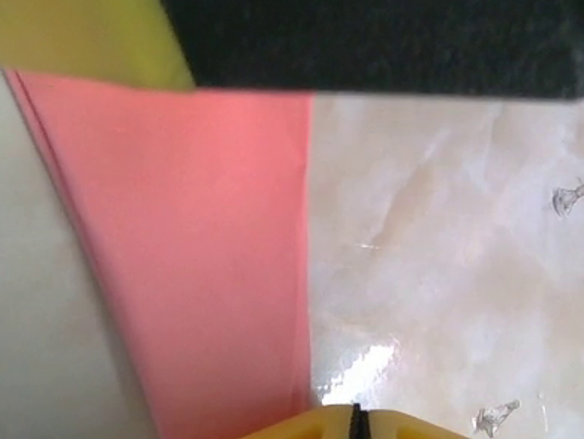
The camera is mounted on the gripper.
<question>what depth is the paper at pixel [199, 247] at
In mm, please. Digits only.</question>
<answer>89</answer>
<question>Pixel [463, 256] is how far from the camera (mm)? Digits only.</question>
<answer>114</answer>
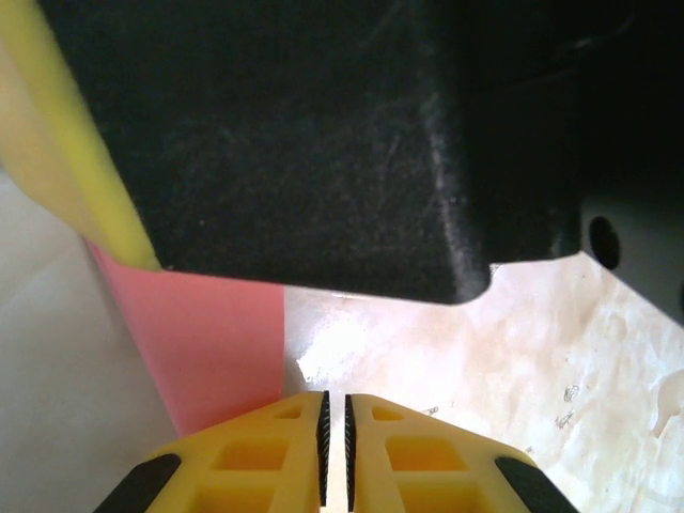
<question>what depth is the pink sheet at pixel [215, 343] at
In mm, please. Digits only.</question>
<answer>85</answer>
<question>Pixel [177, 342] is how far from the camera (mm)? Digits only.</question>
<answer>82</answer>
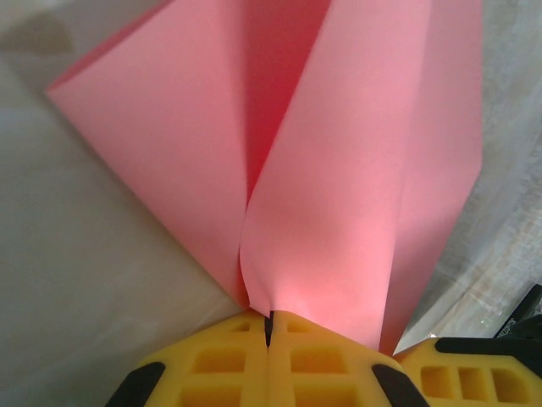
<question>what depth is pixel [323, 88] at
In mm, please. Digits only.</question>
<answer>68</answer>
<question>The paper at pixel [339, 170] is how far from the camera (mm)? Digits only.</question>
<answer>78</answer>
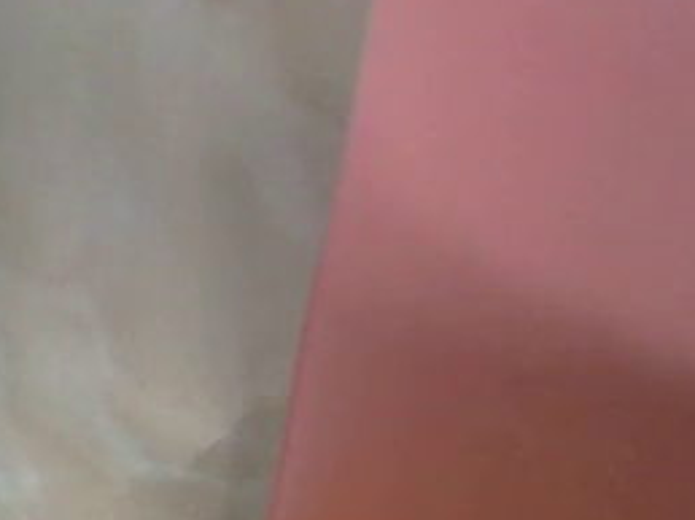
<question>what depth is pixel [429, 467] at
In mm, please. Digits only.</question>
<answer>77</answer>
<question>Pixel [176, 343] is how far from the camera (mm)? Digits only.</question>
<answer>97</answer>
